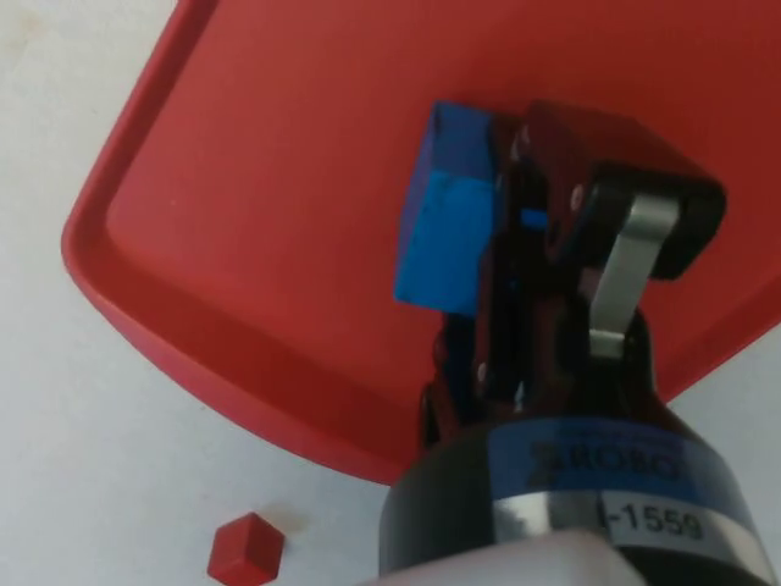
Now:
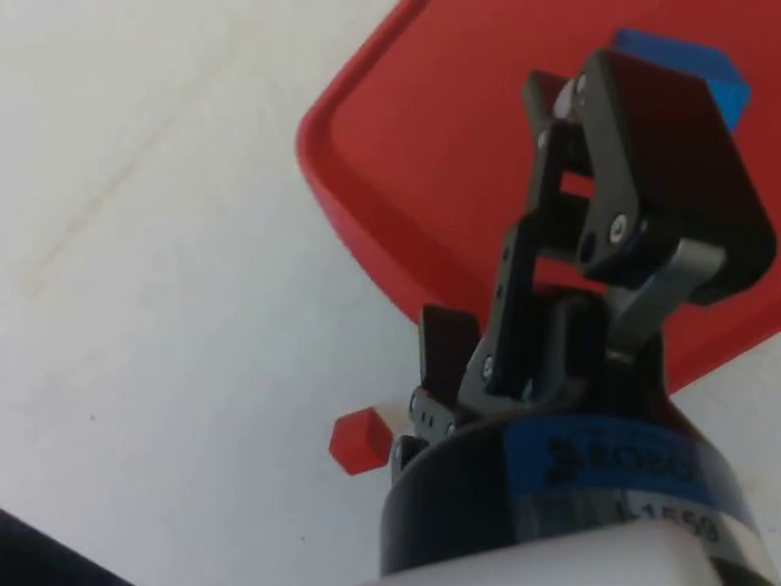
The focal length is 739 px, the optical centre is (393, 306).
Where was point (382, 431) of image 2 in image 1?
[270, 537]
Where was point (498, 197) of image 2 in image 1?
[330, 282]
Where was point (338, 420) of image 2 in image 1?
[219, 530]
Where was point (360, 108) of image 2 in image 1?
[136, 204]
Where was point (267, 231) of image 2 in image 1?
[74, 348]
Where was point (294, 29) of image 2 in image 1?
[29, 125]
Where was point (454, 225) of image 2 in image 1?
[288, 317]
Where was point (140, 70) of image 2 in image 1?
out of view
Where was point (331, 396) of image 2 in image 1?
[204, 506]
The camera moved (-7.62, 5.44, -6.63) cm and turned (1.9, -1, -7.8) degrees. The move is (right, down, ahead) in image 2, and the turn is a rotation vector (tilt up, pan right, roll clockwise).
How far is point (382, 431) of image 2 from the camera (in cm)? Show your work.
Same point in image 1: (270, 537)
Lens distortion: small
With the camera's turn undone = (270, 537) rotated by (-1.9, 1, 7.8) degrees = (250, 545)
Disparity in x = 250 - 382 = -132 px
Pixels from centre = 250 - 393 = -143 px
Depth = (focal length * move right - pixels from centre * move ahead) / disparity = (739 * (-7.62) - (-143) * (-6.63)) / (-132) = (-5631.18 - 948.09) / (-132) = -6579.27 / (-132) = 49.8 cm
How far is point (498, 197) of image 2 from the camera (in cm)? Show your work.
Same point in image 1: (330, 282)
Lens distortion: small
With the camera's turn undone = (330, 282) rotated by (-1.9, 1, 7.8) degrees = (345, 299)
Disparity in x = 345 - 498 = -153 px
Pixels from centre = 345 - 393 = -48 px
Depth = (focal length * move right - pixels from centre * move ahead) / disparity = (739 * (-7.62) - (-48) * (-6.63)) / (-153) = (-5631.18 - 318.24) / (-153) = -5949.42 / (-153) = 38.9 cm
